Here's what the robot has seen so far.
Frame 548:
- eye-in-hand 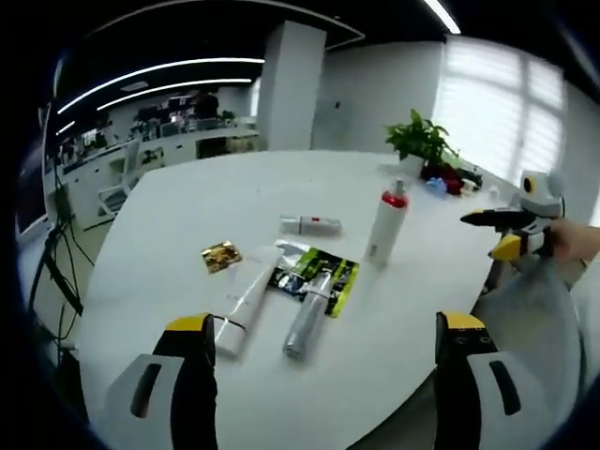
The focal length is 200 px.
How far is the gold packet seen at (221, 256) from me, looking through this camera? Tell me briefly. It's 315 millimeters away.
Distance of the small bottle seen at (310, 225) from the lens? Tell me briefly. About 392 millimeters.
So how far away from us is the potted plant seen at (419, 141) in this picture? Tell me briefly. Roughly 820 millimeters.
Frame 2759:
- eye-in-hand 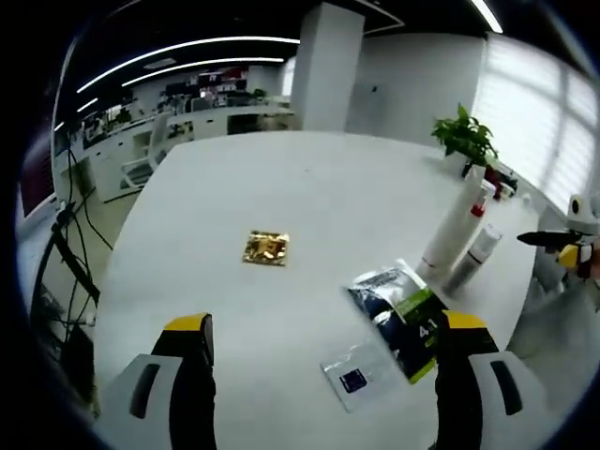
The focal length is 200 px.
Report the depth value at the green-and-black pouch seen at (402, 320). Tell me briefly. It's 213 millimeters away.
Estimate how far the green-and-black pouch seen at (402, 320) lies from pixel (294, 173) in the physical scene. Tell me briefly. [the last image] roughly 437 millimeters
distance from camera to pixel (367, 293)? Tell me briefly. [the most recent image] Close to 242 millimeters.
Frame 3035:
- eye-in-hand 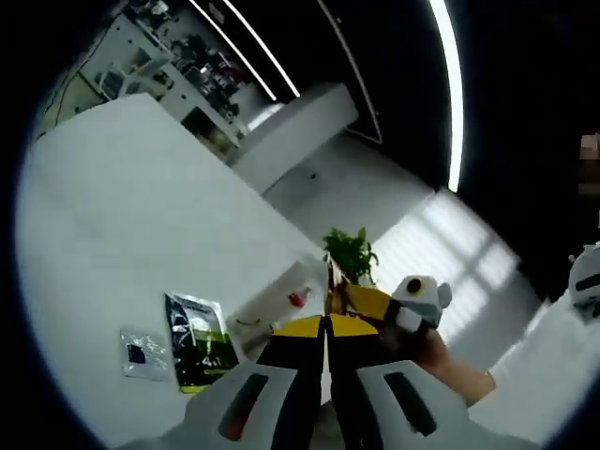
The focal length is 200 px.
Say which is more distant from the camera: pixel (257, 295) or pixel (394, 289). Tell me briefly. Pixel (394, 289) sits farther back.
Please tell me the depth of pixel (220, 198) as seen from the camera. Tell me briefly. About 653 millimeters.
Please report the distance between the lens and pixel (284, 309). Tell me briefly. Its depth is about 320 millimeters.
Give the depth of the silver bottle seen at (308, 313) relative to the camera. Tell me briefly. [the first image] 214 millimeters from the camera.
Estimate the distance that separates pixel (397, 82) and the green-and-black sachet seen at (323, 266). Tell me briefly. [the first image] Straight line: 2863 millimeters.
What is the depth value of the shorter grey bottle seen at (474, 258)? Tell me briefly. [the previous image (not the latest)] Roughly 201 millimeters.
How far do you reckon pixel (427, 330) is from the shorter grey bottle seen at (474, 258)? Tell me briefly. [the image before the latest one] approx 111 millimeters
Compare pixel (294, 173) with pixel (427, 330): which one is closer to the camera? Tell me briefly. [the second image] pixel (427, 330)
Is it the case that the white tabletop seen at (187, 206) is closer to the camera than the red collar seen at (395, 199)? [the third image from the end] no
